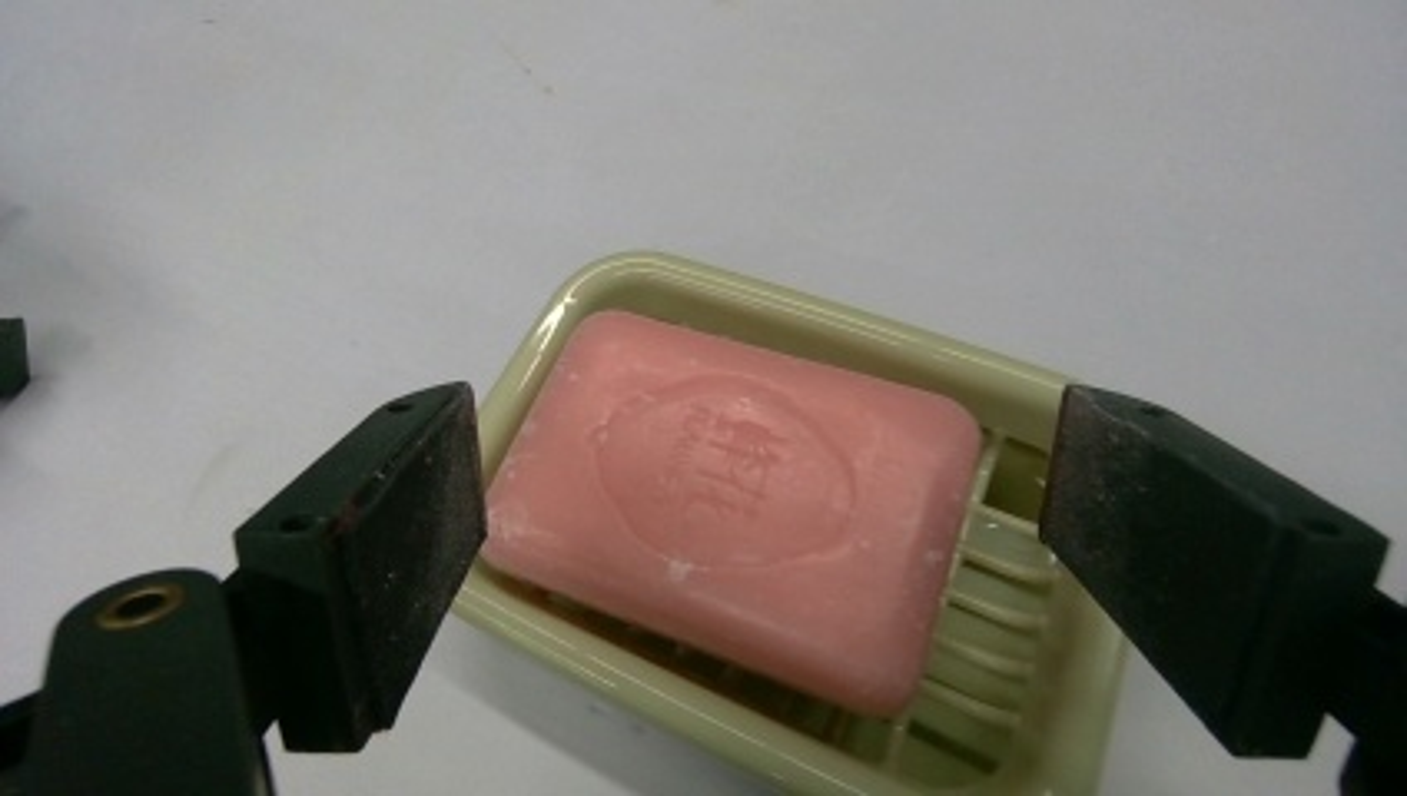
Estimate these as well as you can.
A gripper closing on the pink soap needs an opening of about 0.05 meters.
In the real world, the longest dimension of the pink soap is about 0.07 meters.
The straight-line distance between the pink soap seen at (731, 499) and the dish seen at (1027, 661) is 0.06 meters.
